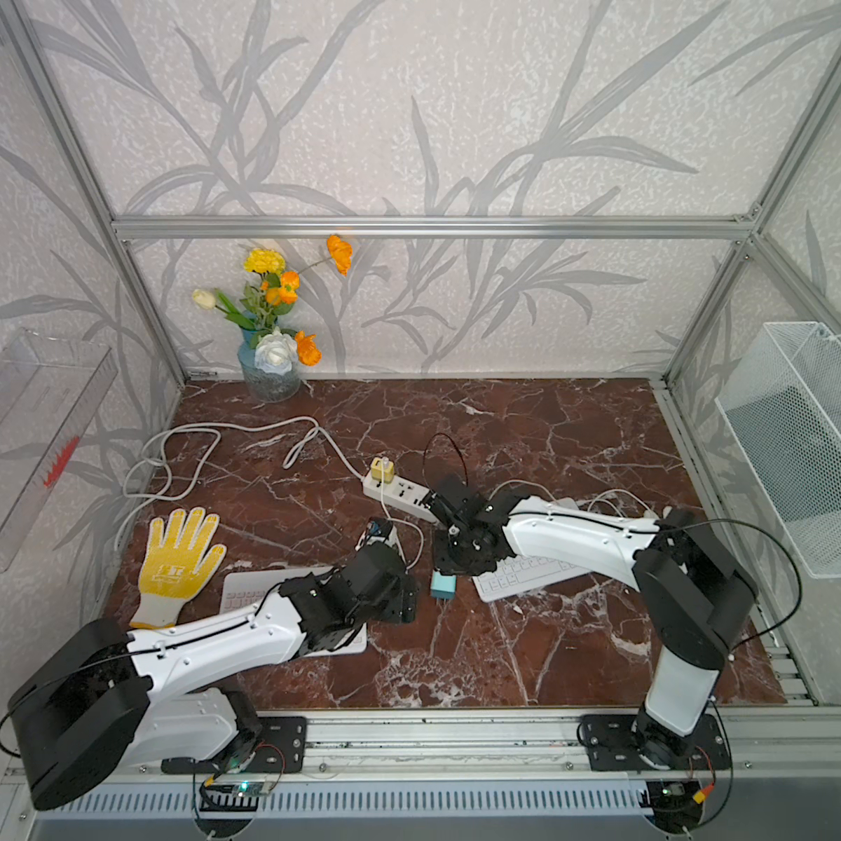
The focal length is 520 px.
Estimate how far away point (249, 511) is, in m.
1.01
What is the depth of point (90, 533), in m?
0.93
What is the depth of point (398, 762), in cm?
74.1
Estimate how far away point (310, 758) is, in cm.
74.2
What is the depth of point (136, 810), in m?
0.71
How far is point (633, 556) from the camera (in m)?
0.50
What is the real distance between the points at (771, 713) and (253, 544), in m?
0.89
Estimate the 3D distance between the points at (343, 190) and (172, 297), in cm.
44.3
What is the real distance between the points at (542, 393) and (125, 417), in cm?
90.7
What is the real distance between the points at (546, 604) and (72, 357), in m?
0.92
